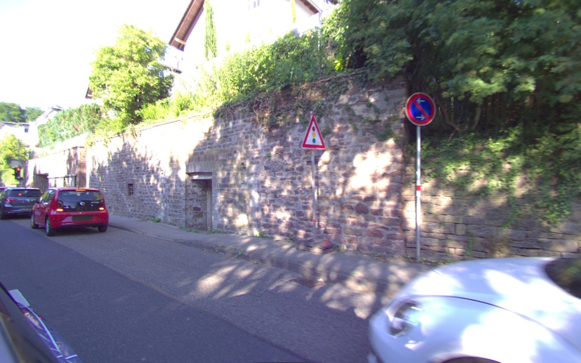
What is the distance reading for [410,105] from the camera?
549 centimetres

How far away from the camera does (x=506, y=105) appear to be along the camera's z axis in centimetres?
551

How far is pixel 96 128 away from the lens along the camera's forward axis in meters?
20.3

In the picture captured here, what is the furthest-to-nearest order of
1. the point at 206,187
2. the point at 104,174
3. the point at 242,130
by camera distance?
1. the point at 104,174
2. the point at 206,187
3. the point at 242,130

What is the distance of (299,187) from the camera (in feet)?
24.5

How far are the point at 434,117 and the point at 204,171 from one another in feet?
23.2

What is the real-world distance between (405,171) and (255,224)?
427 cm

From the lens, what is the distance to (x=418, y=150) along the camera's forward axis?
586cm

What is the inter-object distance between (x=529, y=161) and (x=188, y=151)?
9340 millimetres

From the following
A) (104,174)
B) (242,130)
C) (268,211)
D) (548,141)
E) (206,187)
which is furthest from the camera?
(104,174)

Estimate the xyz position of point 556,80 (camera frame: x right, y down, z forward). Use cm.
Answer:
(384, -139, 429)

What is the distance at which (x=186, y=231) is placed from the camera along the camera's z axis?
10.5 metres

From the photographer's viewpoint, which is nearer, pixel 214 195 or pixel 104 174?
pixel 214 195

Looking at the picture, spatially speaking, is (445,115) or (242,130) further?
(242,130)

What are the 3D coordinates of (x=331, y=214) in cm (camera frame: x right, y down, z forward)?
(105, 77, 692)

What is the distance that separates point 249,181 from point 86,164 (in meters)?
14.5

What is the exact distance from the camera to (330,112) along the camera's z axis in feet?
22.4

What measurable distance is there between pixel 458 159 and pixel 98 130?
21997mm

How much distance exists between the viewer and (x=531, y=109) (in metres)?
5.07

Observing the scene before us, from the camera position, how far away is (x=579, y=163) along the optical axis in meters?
4.45

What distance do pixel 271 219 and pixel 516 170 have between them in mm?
5359

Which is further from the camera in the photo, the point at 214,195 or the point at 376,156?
the point at 214,195

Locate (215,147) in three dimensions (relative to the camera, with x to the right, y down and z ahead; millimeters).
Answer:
(-2241, -1008, 9612)
